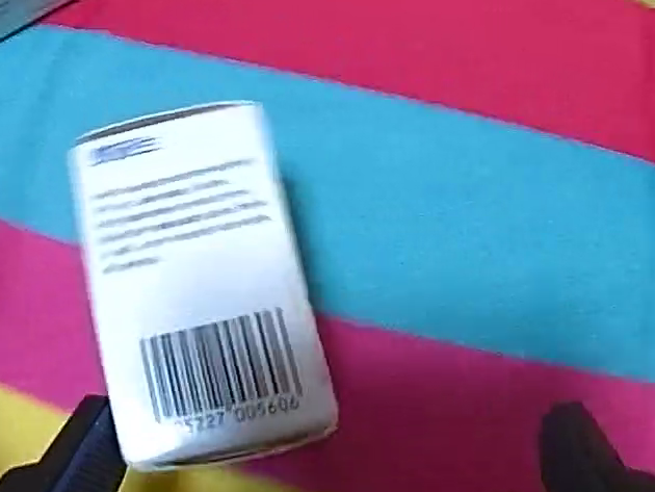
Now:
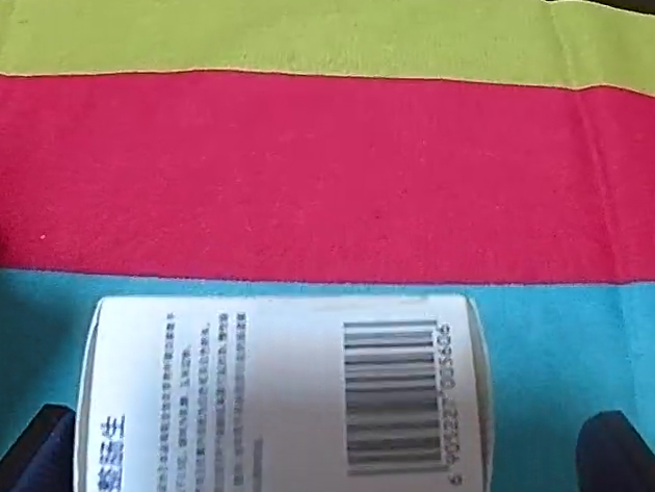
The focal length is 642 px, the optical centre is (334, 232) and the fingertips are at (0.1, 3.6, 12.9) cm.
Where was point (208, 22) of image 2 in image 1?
out of view
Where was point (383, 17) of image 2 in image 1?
out of view
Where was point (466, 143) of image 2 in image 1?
[551, 23]
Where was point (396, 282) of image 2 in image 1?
[469, 112]
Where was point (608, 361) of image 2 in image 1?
[639, 230]
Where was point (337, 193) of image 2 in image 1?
[434, 35]
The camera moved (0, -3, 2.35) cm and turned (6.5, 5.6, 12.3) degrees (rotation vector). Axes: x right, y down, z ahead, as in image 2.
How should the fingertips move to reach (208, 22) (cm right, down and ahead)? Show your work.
Match in image 1: out of view, so can't triangulate
Estimated depth ≈ 19.6 cm
Right of the camera ≈ -4.0 cm
Down from the camera ≈ -6.8 cm
Offset = (right, down, depth) − fingertips = (-4.0, -6.8, 19.6) − (0.1, 3.6, 12.9) = (-4.1, -10.4, 6.7) cm
Would closing now pinch that exact spot? no
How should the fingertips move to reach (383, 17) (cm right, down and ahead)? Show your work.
Match in image 1: out of view, so can't triangulate
Estimated depth ≈ 20.0 cm
Right of the camera ≈ 1.6 cm
Down from the camera ≈ -7.0 cm
Offset = (right, down, depth) − fingertips = (1.6, -7.0, 20.0) − (0.1, 3.6, 12.9) = (1.5, -10.6, 7.1) cm
Would closing now pinch that exact spot? no
